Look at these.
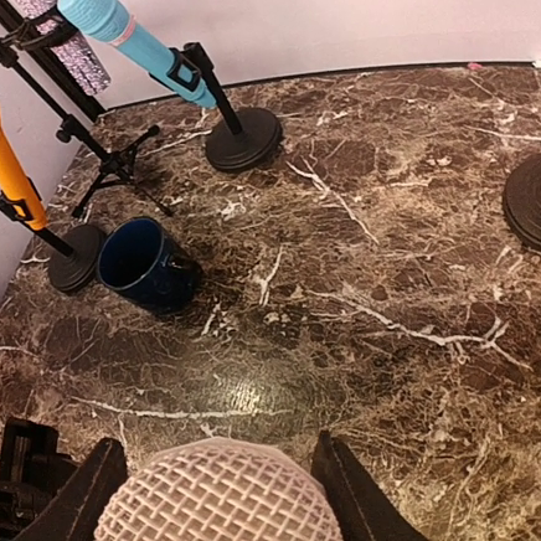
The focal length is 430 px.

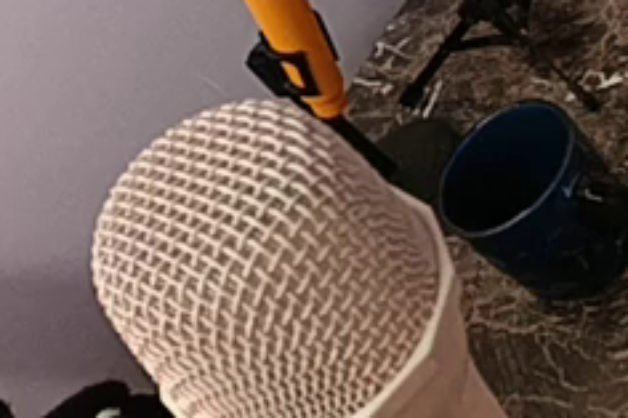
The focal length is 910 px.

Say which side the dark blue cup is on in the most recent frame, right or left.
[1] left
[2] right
2
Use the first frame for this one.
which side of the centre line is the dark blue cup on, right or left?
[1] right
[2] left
2
